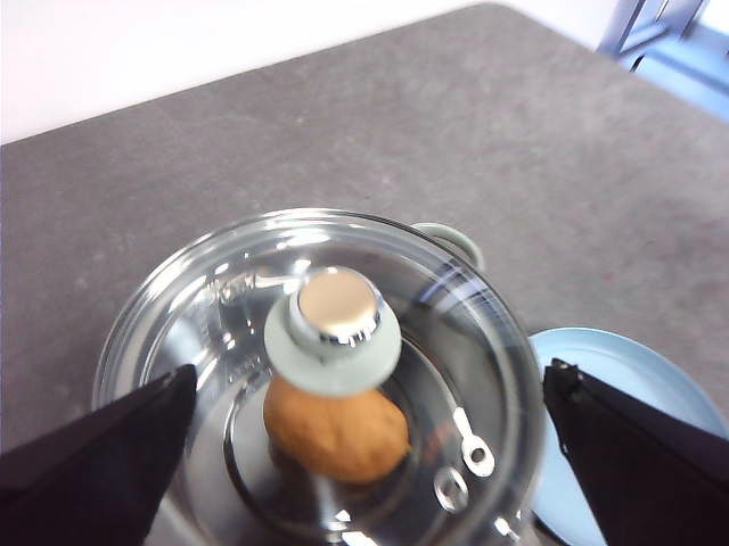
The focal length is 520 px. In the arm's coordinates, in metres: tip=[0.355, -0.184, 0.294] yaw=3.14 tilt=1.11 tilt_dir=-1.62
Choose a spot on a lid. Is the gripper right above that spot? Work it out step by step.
Lid: at (461, 381)
Where the gripper would land: below the picture
Error right in the picture ≈ 0.076 m
Error up in the picture ≈ 0.112 m
Picture right, in the arm's axes = (cos(yaw), sin(yaw)) = (cos(3.14), sin(3.14)) = (-1.000, 0.002)
Picture up, in the arm's axes = (-sin(yaw), cos(yaw)) = (-0.002, -1.000)
Move = error right × picture right + error up × picture up = 0.076 × (-1.000, 0.002) + 0.112 × (-0.002, -1.000) = (-0.076, -0.112) m
Target = tip + move = (0.355, -0.184) + (-0.076, -0.112) = (0.279, -0.296) m
Length of the move = √((-0.076)² + (-0.112)²) = 0.135 m
Lined up (within 0.02 m)? 0.135 ≥ 0.02, so no
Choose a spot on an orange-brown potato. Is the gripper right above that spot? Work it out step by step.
Orange-brown potato: at (350, 438)
Where the gripper would land: below the picture
Error right in the picture ≈ 0.003 m
Error up in the picture ≈ 0.066 m
Picture right, in the arm's axes = (cos(yaw), sin(yaw)) = (cos(3.14), sin(3.14)) = (-1.000, 0.002)
Picture up, in the arm's axes = (-sin(yaw), cos(yaw)) = (-0.002, -1.000)
Move = error right × picture right + error up × picture up = 0.003 × (-1.000, 0.002) + 0.066 × (-0.002, -1.000) = (-0.003, -0.066) m
Target = tip + move = (0.355, -0.184) + (-0.003, -0.066) = (0.352, -0.250) m
Length of the move = √((-0.003)² + (-0.066)²) = 0.066 m
Lined up (within 0.02 m)? 0.066 ≥ 0.02, so no
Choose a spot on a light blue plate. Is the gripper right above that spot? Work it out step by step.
Light blue plate: at (611, 357)
Where the gripper would land: below the picture
Error right in the picture ≈ 0.243 m
Error up in the picture ≈ 0.196 m
Picture right, in the arm's axes = (cos(yaw), sin(yaw)) = (cos(3.14), sin(3.14)) = (-1.000, 0.002)
Picture up, in the arm's axes = (-sin(yaw), cos(yaw)) = (-0.002, -1.000)
Move = error right × picture right + error up × picture up = 0.243 × (-1.000, 0.002) + 0.196 × (-0.002, -1.000) = (-0.243, -0.196) m
Target = tip + move = (0.355, -0.184) + (-0.243, -0.196) = (0.112, -0.380) m
Length of the move = √((-0.243)² + (-0.196)²) = 0.312 m
Lined up (within 0.02 m)? 0.312 ≥ 0.02, so no
